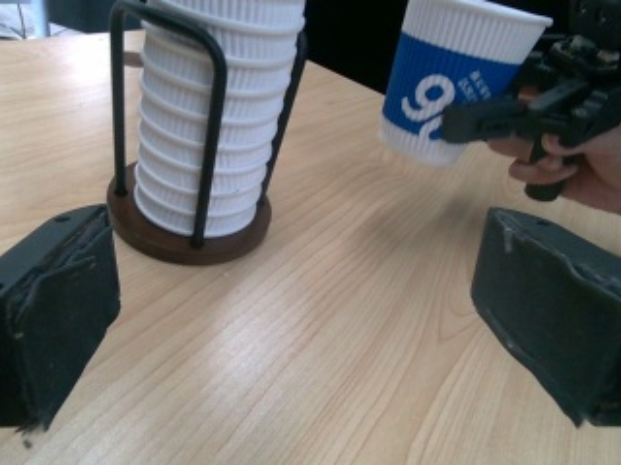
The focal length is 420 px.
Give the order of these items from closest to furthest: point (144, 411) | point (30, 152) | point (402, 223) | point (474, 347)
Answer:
point (144, 411) < point (474, 347) < point (30, 152) < point (402, 223)

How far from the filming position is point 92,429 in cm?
15.9

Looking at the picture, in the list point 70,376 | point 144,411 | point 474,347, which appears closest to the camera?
point 70,376

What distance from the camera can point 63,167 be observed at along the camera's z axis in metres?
0.278

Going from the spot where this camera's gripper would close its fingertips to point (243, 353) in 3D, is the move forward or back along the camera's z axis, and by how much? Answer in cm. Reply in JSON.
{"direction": "forward", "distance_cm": 9.5}

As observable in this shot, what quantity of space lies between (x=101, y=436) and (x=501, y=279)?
0.517 feet

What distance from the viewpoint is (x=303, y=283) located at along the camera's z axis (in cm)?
25.9

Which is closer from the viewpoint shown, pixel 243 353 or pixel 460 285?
pixel 243 353

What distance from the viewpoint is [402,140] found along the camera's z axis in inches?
10.96

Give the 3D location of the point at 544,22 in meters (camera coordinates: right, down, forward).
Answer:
(0.126, -0.114, 0.240)

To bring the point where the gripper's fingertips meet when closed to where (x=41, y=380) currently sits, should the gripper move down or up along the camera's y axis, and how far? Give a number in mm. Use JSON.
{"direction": "down", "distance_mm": 23}

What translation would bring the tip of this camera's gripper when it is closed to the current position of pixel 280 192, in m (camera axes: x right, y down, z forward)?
(-0.023, -0.033, 0.218)

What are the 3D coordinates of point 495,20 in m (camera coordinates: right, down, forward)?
(0.097, -0.112, 0.230)

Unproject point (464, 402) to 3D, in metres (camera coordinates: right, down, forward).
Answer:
(0.079, 0.088, 0.226)

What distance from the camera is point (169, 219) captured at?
0.781 feet

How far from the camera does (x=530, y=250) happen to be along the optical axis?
3.06 inches

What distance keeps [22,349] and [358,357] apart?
18.6 centimetres

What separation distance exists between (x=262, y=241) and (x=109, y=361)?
0.124 meters

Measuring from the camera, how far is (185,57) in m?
0.182

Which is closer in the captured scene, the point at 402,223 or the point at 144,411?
the point at 144,411

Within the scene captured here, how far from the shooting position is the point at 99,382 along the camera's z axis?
0.174 metres

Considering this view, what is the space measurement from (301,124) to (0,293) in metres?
0.401

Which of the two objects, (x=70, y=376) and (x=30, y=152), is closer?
(x=70, y=376)

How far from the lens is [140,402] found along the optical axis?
0.173 meters

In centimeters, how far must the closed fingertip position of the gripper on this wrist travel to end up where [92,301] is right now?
5.4

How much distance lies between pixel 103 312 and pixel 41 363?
0.020 meters

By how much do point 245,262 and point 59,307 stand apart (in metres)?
0.186
